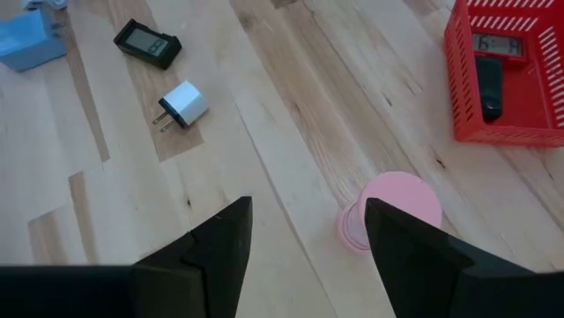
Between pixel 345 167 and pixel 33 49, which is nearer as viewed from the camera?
pixel 345 167

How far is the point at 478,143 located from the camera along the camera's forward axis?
26.4 cm

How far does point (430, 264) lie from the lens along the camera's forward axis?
0.067 metres

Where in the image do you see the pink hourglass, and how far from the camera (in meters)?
(407, 193), 0.155 meters

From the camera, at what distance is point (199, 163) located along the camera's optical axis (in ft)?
0.893

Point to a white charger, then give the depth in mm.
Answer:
(181, 105), 260 mm

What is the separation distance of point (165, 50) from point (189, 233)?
0.916 feet

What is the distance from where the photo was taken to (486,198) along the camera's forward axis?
24.9 centimetres

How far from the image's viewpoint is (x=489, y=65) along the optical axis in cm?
26.8

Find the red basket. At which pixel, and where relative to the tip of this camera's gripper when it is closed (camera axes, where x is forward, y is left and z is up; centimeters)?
(520, 75), offset (17.1, -22.5, 10.2)

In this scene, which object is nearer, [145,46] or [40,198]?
[40,198]

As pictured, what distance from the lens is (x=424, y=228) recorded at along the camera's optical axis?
0.078 meters

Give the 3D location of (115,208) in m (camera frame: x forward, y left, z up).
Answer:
(0.262, 0.154, -0.045)

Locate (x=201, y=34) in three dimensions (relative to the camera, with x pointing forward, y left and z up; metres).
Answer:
(0.320, 0.091, 0.141)

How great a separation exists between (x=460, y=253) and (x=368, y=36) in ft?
0.962

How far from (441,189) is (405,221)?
0.659 ft

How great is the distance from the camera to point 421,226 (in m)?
0.080

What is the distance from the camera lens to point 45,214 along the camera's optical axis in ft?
0.864

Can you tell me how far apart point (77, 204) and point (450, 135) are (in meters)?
0.356

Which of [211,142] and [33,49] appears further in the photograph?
[33,49]
